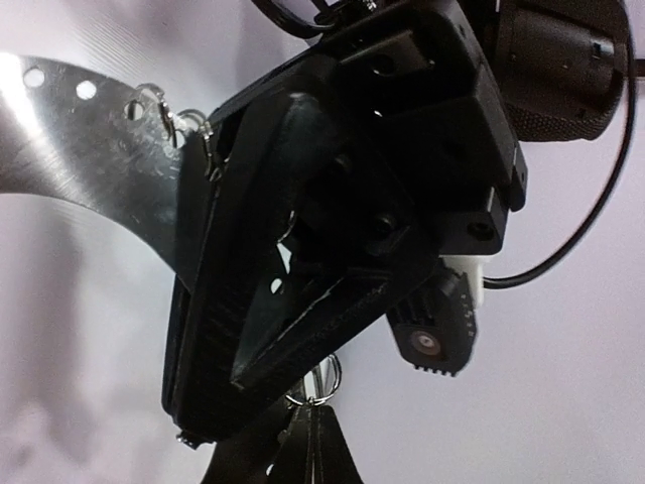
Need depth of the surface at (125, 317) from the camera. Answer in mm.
Around 306 millimetres
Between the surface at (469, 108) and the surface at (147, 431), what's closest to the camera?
The surface at (469, 108)
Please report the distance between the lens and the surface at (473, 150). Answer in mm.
Around 68 millimetres
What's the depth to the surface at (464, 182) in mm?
Around 75 millimetres
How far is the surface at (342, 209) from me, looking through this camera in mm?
Around 77 millimetres
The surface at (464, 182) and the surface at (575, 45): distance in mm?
Around 87 millimetres
